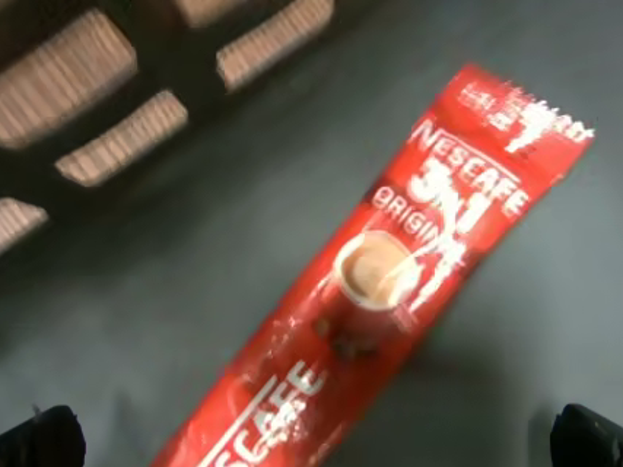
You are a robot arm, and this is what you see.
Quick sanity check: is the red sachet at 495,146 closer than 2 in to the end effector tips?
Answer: No.
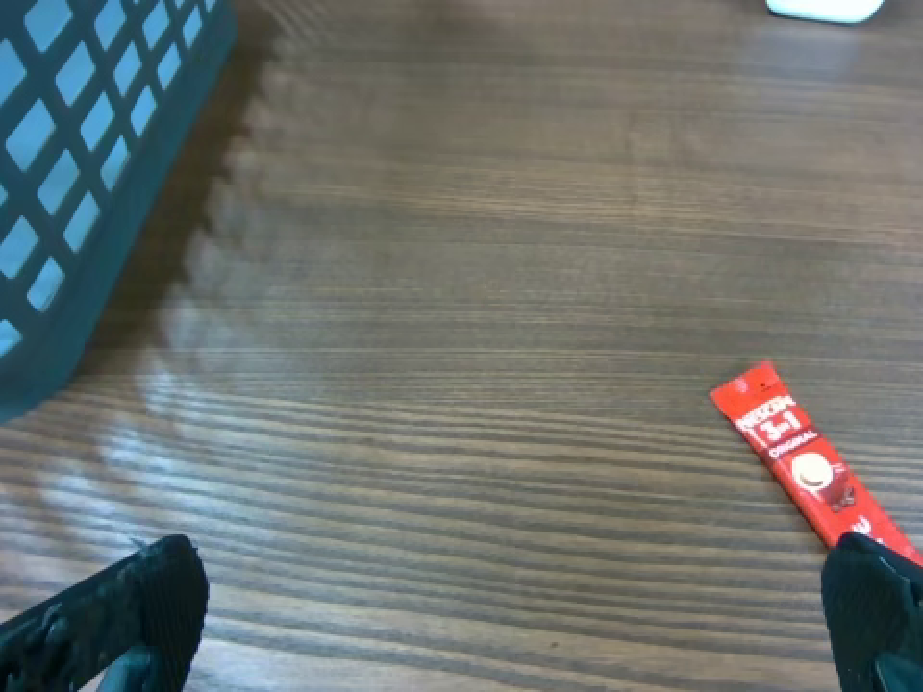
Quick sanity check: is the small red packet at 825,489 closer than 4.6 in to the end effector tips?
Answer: No.
